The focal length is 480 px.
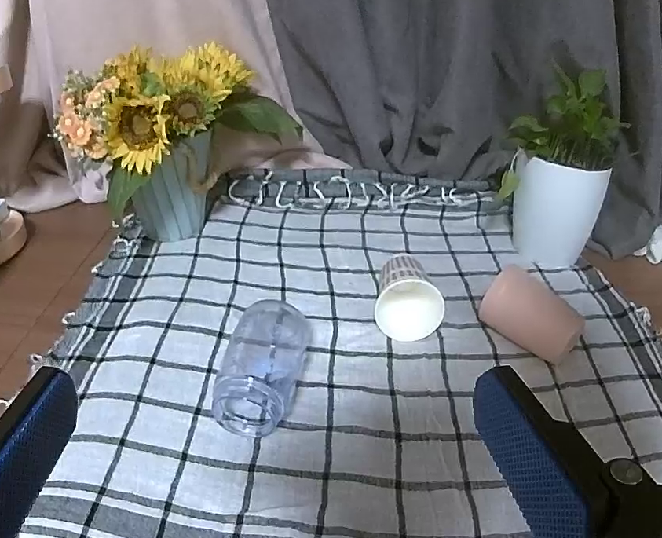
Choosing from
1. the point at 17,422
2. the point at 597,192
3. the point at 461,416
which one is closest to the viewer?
the point at 17,422

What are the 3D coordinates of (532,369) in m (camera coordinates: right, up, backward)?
(0.210, -0.106, -0.464)

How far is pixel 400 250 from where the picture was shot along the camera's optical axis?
0.660 m

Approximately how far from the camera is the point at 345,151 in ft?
2.555

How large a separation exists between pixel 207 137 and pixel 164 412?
37.3cm

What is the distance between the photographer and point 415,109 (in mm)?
705

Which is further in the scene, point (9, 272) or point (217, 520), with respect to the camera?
point (9, 272)

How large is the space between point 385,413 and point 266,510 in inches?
5.56

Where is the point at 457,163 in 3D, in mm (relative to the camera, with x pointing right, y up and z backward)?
(203, 163, -732)

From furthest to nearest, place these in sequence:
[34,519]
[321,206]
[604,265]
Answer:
[321,206], [604,265], [34,519]

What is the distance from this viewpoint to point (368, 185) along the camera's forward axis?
76.1cm

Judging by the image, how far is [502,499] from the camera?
1.114ft

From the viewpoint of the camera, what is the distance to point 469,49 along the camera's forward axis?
59.8 cm

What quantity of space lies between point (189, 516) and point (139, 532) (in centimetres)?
4.1

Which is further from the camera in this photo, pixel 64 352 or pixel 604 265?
pixel 604 265

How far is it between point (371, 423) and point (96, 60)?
24.65 inches

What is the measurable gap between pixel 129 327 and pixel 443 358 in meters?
0.339

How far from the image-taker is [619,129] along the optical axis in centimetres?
60.9

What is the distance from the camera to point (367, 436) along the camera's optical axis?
15.70 inches

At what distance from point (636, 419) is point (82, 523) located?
50.2cm

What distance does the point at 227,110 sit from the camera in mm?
647

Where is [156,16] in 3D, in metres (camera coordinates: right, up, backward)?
(-0.257, 0.381, -0.622)

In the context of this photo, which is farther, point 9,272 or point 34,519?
point 9,272
